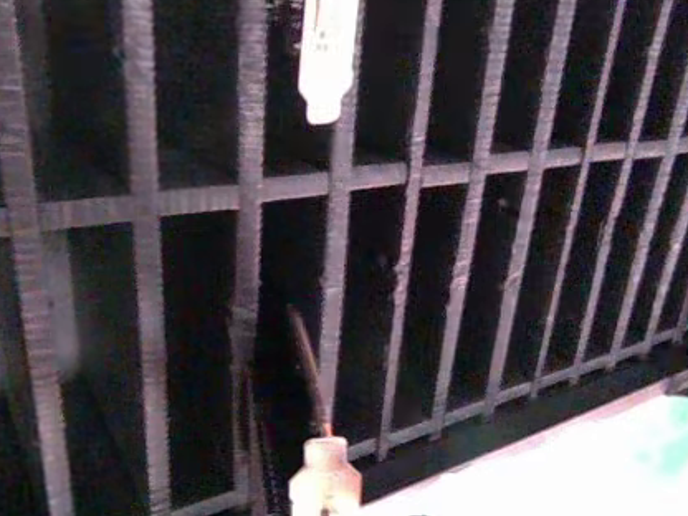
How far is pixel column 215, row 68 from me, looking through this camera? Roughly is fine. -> I'd estimate 22 centimetres.
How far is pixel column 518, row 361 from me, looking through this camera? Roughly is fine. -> I'd estimate 37 centimetres.
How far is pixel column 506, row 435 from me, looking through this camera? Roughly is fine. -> I'd estimate 34 centimetres.
